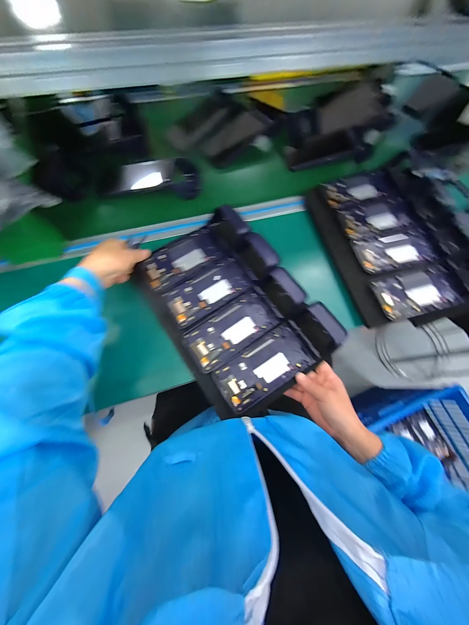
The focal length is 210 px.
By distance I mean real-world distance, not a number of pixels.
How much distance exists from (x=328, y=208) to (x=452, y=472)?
127.0cm

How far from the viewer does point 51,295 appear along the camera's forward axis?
0.25m

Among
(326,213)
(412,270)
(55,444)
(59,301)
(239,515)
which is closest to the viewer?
(239,515)

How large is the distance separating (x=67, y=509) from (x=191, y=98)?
0.84 metres

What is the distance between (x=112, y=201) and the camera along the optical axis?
489 mm

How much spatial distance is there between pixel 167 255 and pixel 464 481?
145.2 centimetres

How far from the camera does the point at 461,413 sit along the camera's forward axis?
2.607 feet

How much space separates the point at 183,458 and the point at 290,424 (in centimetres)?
14.6

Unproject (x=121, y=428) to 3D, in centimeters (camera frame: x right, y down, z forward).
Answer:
(-35.0, 35.8, 66.2)

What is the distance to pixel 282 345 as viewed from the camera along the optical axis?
378 millimetres

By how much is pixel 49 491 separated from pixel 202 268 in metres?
0.34

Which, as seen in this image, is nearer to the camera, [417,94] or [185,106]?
[185,106]

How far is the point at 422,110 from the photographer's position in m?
0.69

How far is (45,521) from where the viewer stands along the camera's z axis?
154mm

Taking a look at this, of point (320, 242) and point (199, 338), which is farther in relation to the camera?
point (320, 242)

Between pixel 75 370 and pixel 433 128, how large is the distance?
3.880ft

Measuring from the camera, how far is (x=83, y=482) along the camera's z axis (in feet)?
0.62

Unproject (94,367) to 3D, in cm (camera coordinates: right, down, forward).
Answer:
(-19.0, 7.4, 29.0)

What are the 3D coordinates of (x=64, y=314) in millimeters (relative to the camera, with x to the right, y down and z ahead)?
(-197, 2, 247)

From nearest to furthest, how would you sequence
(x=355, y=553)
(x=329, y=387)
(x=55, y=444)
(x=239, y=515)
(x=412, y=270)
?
1. (x=355, y=553)
2. (x=239, y=515)
3. (x=55, y=444)
4. (x=329, y=387)
5. (x=412, y=270)

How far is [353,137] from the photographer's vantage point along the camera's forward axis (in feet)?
1.71

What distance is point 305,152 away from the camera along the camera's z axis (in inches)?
22.61

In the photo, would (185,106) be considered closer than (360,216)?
No
